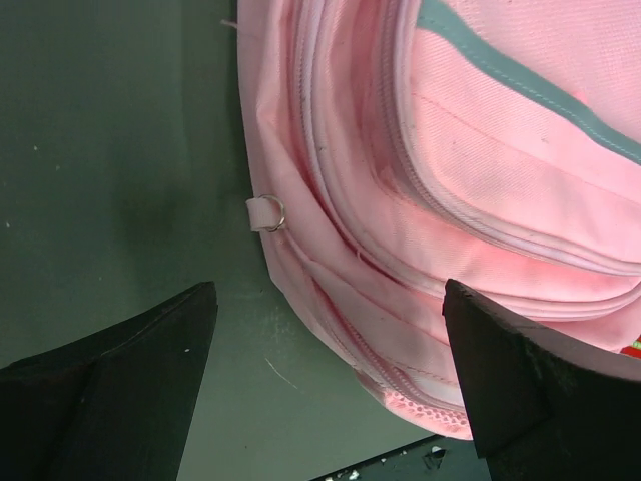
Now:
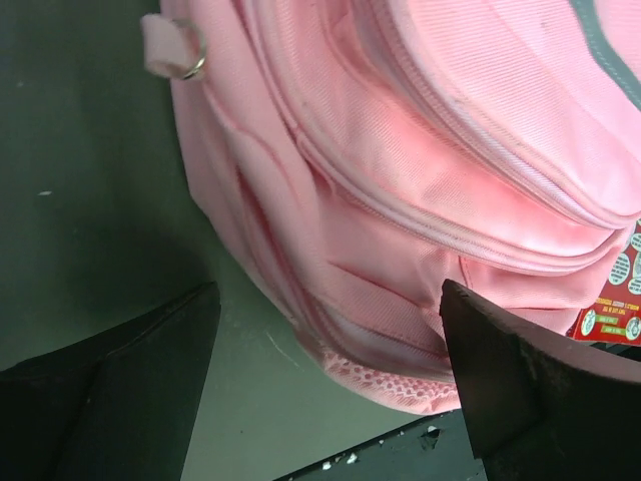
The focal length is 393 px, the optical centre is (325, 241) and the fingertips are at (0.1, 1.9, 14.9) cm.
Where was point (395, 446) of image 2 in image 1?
[397, 465]
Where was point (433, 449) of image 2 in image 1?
[437, 469]
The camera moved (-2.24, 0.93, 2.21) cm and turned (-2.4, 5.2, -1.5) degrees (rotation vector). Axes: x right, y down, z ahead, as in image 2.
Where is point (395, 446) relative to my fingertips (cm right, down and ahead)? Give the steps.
In image 1: (397, 465)
Lens distortion: small
With the camera's turn undone = (397, 465) rotated by (2.4, -5.2, 1.5) degrees = (354, 443)
Disparity in x = 354 - 395 = -41 px
Pixels from centre = 354 - 325 = 29 px
Depth = (focal length * move right - pixels from centre * move ahead) / disparity = (393 * (-2.24) - 29 * 2.21) / (-41) = (-880.32 - 64.09) / (-41) = -944.41 / (-41) = 23.0 cm
Right of the camera ~ 4.1 cm
Down from the camera ~ 12.2 cm
Offset = (right, down, depth) - fingertips = (4.1, 12.2, 23.0) - (0.1, 1.9, 14.9) = (4.0, 10.3, 8.1) cm
Between the fingers? no
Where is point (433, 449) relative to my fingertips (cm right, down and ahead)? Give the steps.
In image 1: (437, 469)
Lens distortion: small
With the camera's turn undone = (437, 469) rotated by (2.4, -5.2, 1.5) degrees = (392, 445)
Disparity in x = 392 - 433 = -41 px
Pixels from centre = 392 - 325 = 67 px
Depth = (focal length * move right - pixels from centre * move ahead) / disparity = (393 * (-2.24) - 67 * 2.21) / (-41) = (-880.32 - 148.07) / (-41) = -1028.39 / (-41) = 25.1 cm
Right of the camera ~ 7.0 cm
Down from the camera ~ 13.5 cm
Offset = (right, down, depth) - fingertips = (7.0, 13.5, 25.1) - (0.1, 1.9, 14.9) = (6.9, 11.6, 10.2) cm
Between the fingers? no
